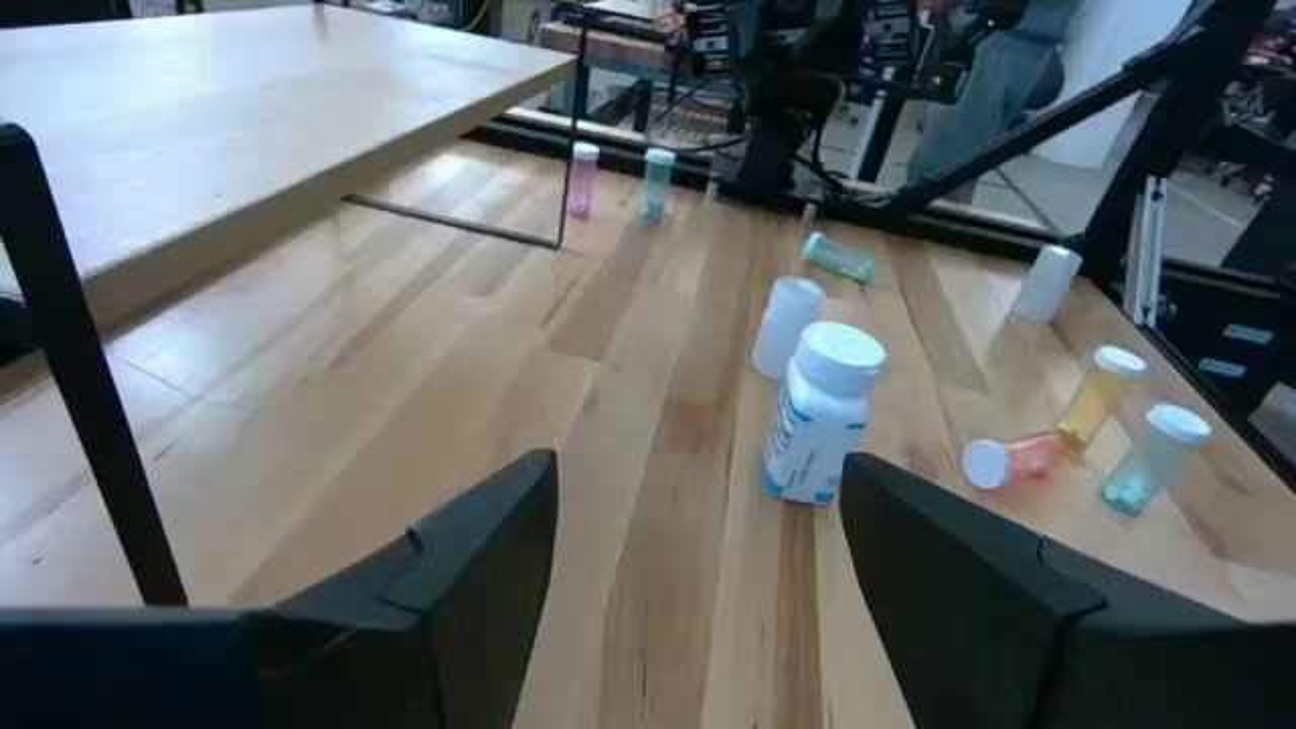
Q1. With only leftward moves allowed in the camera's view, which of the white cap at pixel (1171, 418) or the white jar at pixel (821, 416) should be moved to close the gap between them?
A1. The white cap.

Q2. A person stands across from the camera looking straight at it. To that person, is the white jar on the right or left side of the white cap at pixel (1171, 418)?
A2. Right.

